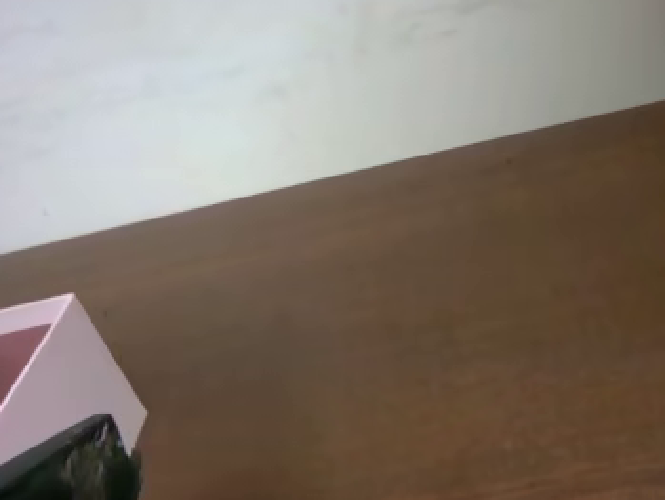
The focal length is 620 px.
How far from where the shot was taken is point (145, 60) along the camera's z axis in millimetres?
585

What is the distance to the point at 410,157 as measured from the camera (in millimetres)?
626

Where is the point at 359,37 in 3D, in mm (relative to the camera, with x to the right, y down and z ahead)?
(26, -197, 566)

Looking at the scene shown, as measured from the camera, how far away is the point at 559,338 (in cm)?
34.6

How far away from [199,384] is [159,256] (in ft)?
0.677

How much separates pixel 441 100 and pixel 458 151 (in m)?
0.054

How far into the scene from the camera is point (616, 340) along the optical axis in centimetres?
33.1

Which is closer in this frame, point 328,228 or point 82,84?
point 328,228

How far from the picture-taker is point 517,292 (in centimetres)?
39.3

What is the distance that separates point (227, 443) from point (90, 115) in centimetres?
38.6

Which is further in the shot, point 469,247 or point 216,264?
point 216,264

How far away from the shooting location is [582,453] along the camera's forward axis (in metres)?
0.280

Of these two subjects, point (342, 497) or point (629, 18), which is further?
point (629, 18)

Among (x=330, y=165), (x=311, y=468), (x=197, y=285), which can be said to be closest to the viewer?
(x=311, y=468)

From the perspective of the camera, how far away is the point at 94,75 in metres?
0.594

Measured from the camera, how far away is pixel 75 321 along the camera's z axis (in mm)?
340

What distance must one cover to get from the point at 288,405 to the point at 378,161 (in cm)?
32.4

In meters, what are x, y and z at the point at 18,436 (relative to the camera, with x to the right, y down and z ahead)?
(-0.128, 0.076, 0.279)

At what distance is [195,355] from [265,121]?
0.263 metres

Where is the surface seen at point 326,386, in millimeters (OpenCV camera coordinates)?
(-2, 80, 375)

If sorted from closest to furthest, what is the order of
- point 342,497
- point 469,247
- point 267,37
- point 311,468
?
point 342,497, point 311,468, point 469,247, point 267,37

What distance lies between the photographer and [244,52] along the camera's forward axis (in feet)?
1.894

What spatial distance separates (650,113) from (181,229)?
47.2cm
